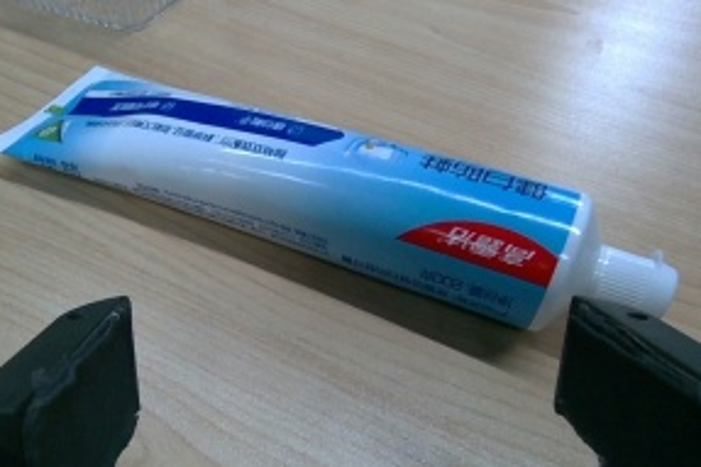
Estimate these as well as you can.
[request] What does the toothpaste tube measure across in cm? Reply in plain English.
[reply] The span of the toothpaste tube from edge to edge is 3.6 cm.
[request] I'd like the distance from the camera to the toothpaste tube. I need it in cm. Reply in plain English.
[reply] The toothpaste tube is at a depth of 13.0 cm.
